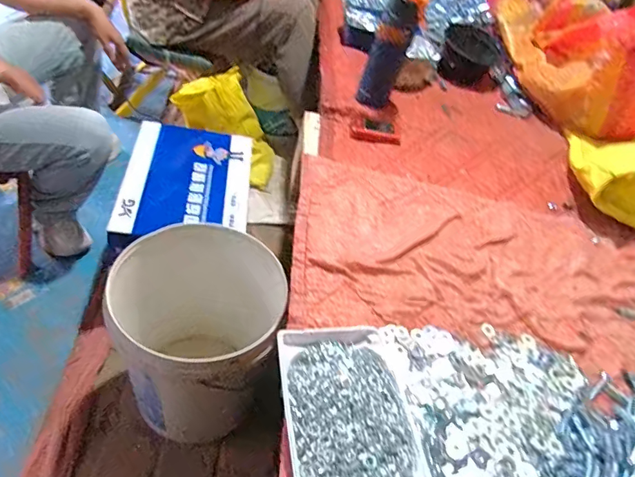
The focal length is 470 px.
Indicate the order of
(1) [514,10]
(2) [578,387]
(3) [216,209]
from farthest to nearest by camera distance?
(1) [514,10]
(3) [216,209]
(2) [578,387]

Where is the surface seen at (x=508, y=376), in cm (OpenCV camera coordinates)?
(26.5, 19.3, 66.8)

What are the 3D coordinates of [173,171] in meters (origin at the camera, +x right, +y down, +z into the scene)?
(-0.339, -0.156, 1.097)

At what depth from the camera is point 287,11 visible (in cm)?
134.1

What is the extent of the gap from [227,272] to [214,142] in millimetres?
389

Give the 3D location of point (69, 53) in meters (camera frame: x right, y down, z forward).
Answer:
(-0.599, -0.446, 1.129)

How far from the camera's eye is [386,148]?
965 mm

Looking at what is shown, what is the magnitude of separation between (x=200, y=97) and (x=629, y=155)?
1.053m

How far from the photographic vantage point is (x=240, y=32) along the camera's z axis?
1365 mm

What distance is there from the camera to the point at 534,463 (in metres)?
0.563

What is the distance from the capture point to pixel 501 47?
126.4cm

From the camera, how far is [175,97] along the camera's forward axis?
139.5cm

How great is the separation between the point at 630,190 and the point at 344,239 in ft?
1.727

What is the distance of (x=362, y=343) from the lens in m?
0.653

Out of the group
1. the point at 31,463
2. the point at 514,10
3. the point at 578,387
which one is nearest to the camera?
the point at 578,387

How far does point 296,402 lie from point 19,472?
62.8 centimetres

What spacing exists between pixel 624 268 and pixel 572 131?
0.381 meters

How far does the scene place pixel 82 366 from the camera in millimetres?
977

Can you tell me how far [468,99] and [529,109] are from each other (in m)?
0.146

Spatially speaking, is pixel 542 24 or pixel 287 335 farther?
pixel 542 24

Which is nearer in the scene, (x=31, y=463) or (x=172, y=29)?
(x=31, y=463)

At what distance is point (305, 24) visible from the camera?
1370 mm

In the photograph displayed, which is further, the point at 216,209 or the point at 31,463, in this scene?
the point at 216,209
